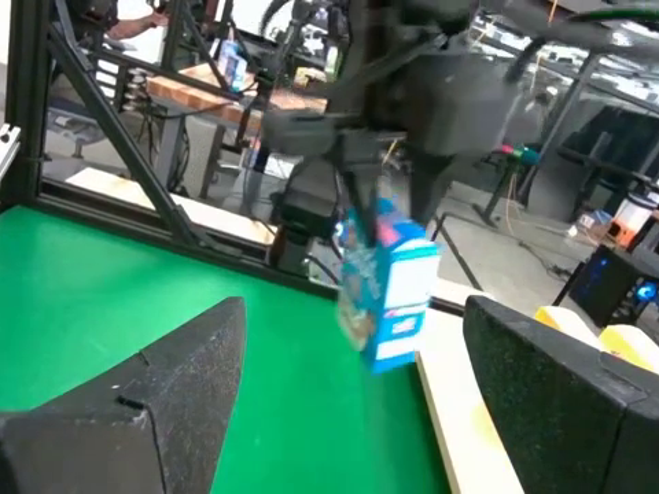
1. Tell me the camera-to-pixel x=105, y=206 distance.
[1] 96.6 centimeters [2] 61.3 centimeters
2
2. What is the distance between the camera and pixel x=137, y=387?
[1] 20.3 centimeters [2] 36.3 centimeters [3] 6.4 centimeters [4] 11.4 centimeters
3
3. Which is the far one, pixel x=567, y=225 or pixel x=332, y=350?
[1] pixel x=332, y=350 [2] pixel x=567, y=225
2
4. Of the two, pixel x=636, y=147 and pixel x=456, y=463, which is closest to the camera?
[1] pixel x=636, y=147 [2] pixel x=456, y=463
2
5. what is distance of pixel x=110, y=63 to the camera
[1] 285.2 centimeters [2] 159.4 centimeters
2
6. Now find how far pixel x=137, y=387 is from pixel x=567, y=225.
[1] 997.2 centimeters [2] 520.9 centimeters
2
